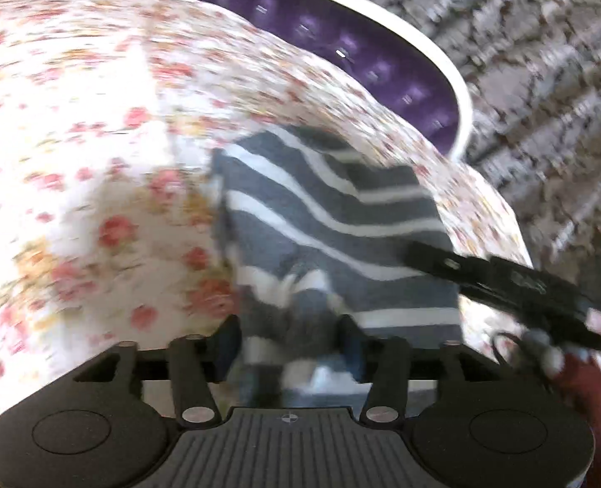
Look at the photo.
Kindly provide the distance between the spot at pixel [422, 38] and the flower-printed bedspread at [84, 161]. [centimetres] 68.7 cm.
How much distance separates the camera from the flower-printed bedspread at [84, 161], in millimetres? 167 mm.
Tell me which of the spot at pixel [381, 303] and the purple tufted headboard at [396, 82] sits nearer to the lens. The spot at pixel [381, 303].
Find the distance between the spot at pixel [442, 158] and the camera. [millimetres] 641 mm.
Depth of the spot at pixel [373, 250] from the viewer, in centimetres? 19.5 cm.
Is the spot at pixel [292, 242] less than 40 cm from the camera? Yes.
